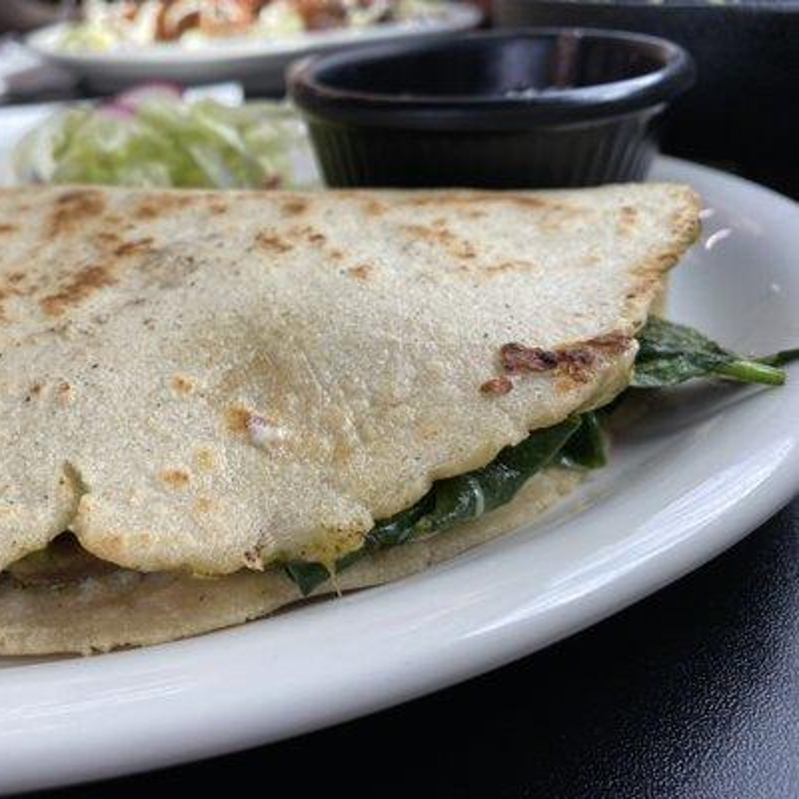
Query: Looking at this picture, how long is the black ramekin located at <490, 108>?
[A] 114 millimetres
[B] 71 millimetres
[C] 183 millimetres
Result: [B] 71 millimetres
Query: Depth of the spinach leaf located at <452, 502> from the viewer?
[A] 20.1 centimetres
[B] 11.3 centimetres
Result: [A] 20.1 centimetres
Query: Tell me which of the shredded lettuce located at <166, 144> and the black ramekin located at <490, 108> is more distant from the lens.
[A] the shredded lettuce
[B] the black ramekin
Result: [A] the shredded lettuce
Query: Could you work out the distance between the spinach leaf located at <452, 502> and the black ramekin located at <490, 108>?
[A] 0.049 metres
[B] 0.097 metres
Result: [B] 0.097 metres
